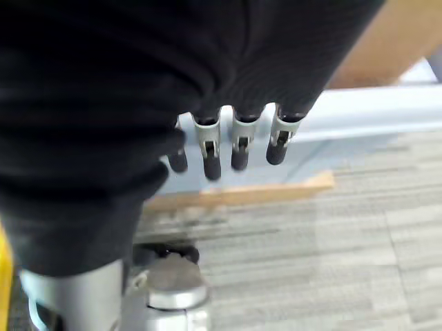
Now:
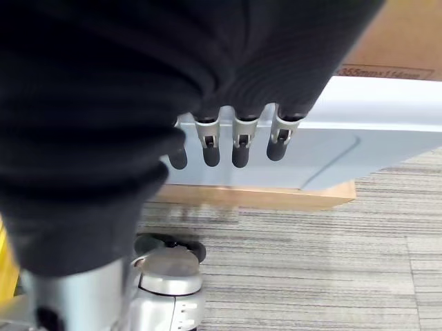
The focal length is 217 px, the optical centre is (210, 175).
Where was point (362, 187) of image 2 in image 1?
[339, 172]
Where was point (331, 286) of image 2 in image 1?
[320, 267]
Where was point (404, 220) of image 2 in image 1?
[380, 196]
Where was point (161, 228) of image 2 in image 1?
[153, 237]
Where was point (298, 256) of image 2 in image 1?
[287, 244]
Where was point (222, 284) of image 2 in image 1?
[220, 282]
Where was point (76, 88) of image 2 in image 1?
on the gripper
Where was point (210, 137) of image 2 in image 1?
moved
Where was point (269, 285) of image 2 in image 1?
[264, 275]
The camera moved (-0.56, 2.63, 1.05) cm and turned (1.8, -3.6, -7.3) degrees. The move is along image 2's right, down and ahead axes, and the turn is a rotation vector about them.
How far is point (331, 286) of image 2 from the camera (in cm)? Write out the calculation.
In image 1: (320, 267)
Lens distortion: small
With the camera's turn undone = (320, 267) rotated by (-1.8, 3.6, 7.3) degrees = (326, 293)
Parallax in y = 293 - 286 = 7 px, too small to triangulate
Depth ~ 57.2 cm
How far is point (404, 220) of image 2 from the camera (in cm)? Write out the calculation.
In image 1: (380, 196)
Lens distortion: small
With the camera's turn undone = (380, 196) rotated by (-1.8, 3.6, 7.3) degrees = (399, 228)
Parallax in y = 228 - 220 = 8 px, too small to triangulate
Depth ~ 64.4 cm
